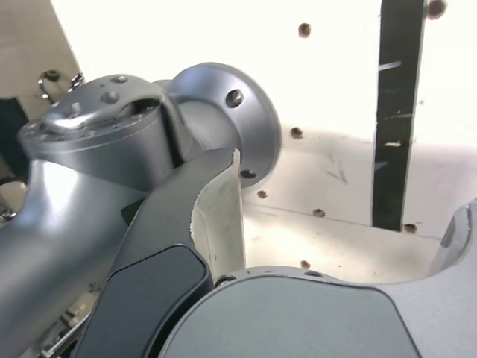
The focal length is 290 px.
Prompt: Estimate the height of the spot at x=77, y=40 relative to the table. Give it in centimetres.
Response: 0.0 cm.

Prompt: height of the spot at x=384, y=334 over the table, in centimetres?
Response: 15.4 cm.

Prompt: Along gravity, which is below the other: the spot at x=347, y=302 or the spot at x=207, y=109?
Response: The spot at x=207, y=109.

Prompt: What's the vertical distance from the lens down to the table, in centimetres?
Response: 18.8 cm.

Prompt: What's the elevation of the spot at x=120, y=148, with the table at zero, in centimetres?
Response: 11.8 cm.

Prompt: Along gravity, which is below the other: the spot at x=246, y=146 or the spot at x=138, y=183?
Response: The spot at x=246, y=146.

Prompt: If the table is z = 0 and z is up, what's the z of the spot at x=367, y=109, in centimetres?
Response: 0.0 cm.

